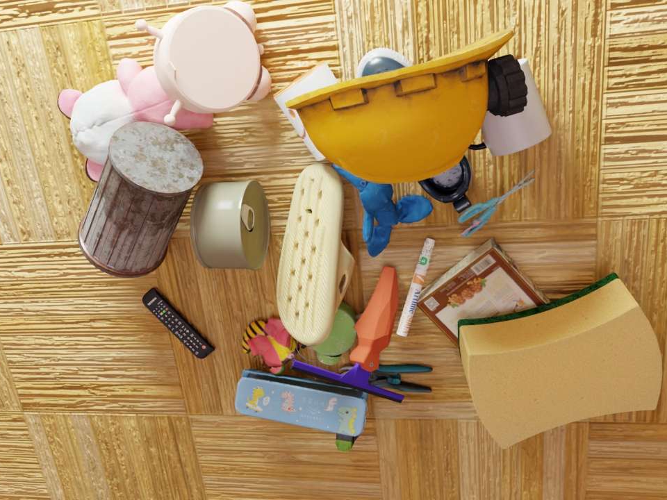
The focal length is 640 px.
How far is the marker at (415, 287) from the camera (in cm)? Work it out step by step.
Opposite edges: (432, 238), (400, 335)
True span parallel to the image plane ~ 14.8 cm
Span in pixels = sqrt((432 - 400)**2 + (335 - 238)**2) = 102 px
Depth = focal length * true span / span in pixels = 640 * 14.8 / 102 = 92.9 cm
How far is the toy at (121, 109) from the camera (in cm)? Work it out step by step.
Opposite edges: (88, 175), (213, 115)
True span parallel to the image plane ~ 19.5 cm
Span in pixels = sqrt((213 - 88)**2 + (175 - 115)**2) = 139 px
Depth = focal length * true span / span in pixels = 640 * 19.5 / 139 = 89.8 cm
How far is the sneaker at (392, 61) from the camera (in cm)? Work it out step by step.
Opposite edges: (371, 50), (467, 208)
True span parallel to the image plane ~ 24.2 cm
Span in pixels = sqrt((467 - 371)**2 + (208 - 50)**2) = 185 px
Depth = focal length * true span / span in pixels = 640 * 24.2 / 185 = 83.7 cm
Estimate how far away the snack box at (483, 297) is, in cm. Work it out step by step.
Opposite edges: (441, 330), (520, 269)
True span parallel to the image plane ~ 14.5 cm
Span in pixels = sqrt((520 - 441)**2 + (330 - 269)**2) = 100 px
Depth = focal length * true span / span in pixels = 640 * 14.5 / 100 = 92.8 cm
